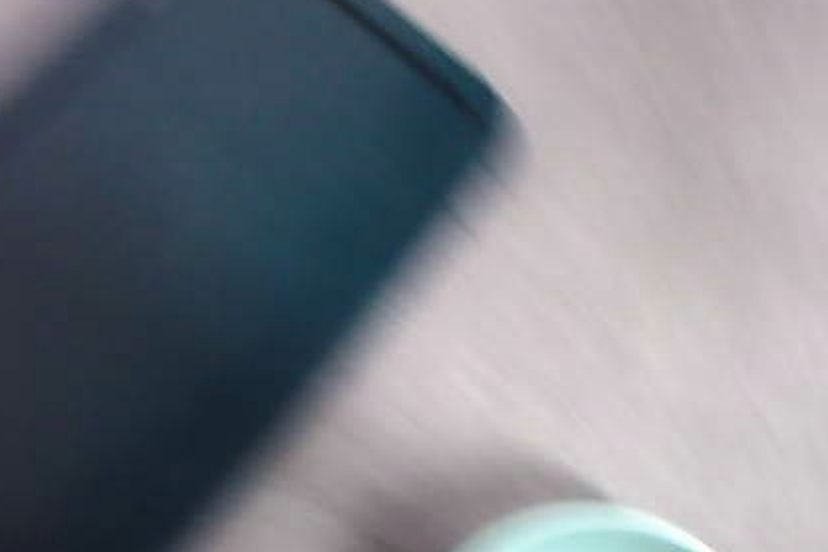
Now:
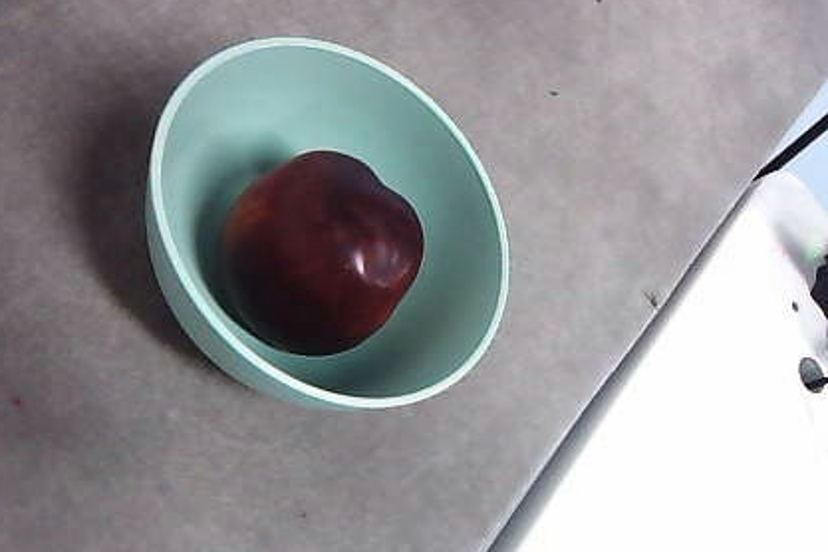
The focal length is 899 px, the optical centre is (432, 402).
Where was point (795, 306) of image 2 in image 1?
out of view
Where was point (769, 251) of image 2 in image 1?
out of view
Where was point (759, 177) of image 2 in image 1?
out of view
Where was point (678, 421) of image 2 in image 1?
out of view
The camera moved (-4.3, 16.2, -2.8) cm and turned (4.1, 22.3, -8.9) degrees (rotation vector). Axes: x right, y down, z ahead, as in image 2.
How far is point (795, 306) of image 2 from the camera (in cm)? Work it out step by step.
Same point in image 1: out of view, so can't triangulate
Depth by eye ~ 47.5 cm
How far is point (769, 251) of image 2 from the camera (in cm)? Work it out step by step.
Same point in image 1: out of view, so can't triangulate
Depth by eye ~ 47.6 cm
